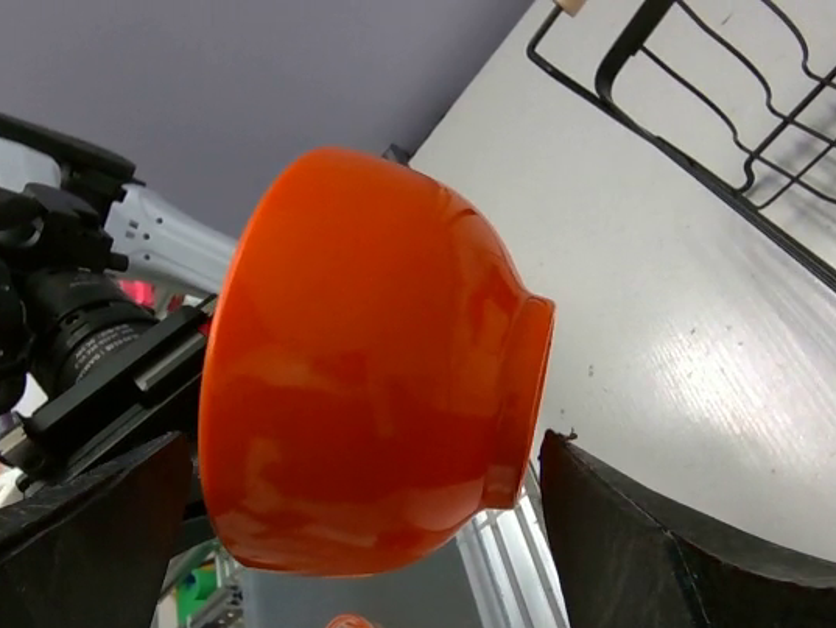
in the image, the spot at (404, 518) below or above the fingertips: below
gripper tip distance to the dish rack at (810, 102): 41.2 centimetres
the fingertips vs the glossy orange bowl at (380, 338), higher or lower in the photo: lower
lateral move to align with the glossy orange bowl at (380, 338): 0.5 centimetres to the right
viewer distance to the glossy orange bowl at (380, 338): 11.7 centimetres
